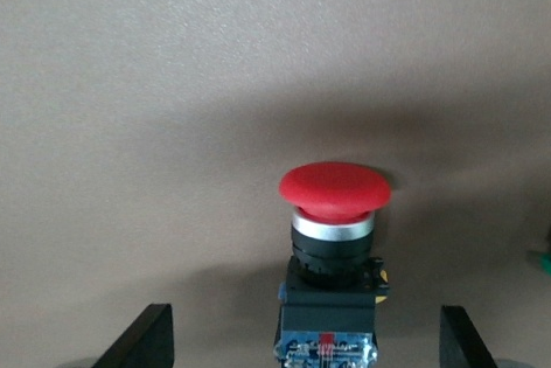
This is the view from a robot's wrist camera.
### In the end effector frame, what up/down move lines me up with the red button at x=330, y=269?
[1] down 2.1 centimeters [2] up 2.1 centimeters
[2] up 2.1 centimeters

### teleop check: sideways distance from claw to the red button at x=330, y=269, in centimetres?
right 0.9 centimeters

